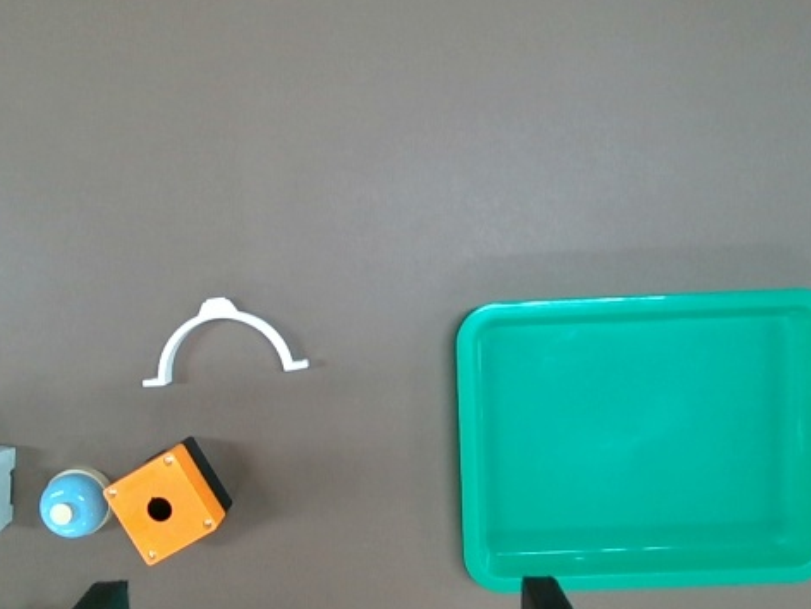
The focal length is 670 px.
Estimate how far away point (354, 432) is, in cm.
61.7
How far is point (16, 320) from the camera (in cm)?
61.8
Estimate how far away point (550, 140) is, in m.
0.582
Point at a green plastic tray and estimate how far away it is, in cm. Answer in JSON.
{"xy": [650, 439], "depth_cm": 60.7}
